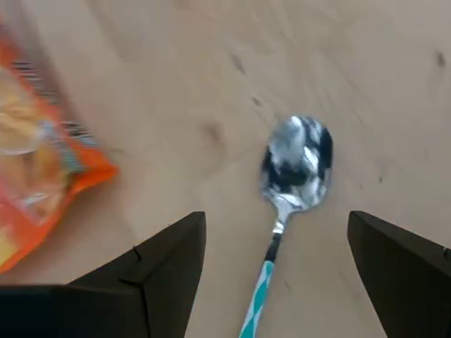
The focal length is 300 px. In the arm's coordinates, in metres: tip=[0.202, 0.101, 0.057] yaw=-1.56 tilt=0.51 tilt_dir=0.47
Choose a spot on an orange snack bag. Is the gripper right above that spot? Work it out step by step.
Orange snack bag: pixel (24, 159)
Where the gripper would land: (292, 214)
Gap right in the picture ~ -0.147 m
Gap up in the picture ~ 0.031 m
Picture right, in the arm's axes = (cos(yaw), sin(yaw)) = (cos(-1.56), sin(-1.56)) = (0.011, -1.000)
Picture up, in the arm's axes = (-sin(yaw), cos(yaw)) = (1.000, 0.011)
Move = gap right * picture right + gap up * picture up = -0.147 * (0.011, -1.000) + 0.031 * (1.000, 0.011) = (0.029, 0.147) m
New position = tip + move = (0.202, 0.101) + (0.029, 0.147) = (0.231, 0.248) m
Distance to move = sqrt(0.029**2 + 0.147**2) = 0.150 m
Lined up (within 0.02 m)? 0.150 >= 0.02, so no
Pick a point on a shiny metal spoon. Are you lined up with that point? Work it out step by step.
Shiny metal spoon: pixel (298, 159)
Where the gripper would land: (292, 214)
Gap right in the picture ~ 0.004 m
Gap up in the picture ~ 0.031 m
Picture right, in the arm's axes = (cos(yaw), sin(yaw)) = (cos(-1.56), sin(-1.56)) = (0.011, -1.000)
Picture up, in the arm's axes = (-sin(yaw), cos(yaw)) = (1.000, 0.011)
Move = gap right * picture right + gap up * picture up = 0.004 * (0.011, -1.000) + 0.031 * (1.000, 0.011) = (0.031, -0.004) m
New position = tip + move = (0.202, 0.101) + (0.031, -0.004) = (0.233, 0.097) m
Distance to move = sqrt(0.031**2 + (-0.004)**2) = 0.031 m
Lined up (within 0.02 m)? 0.031 >= 0.02, so no
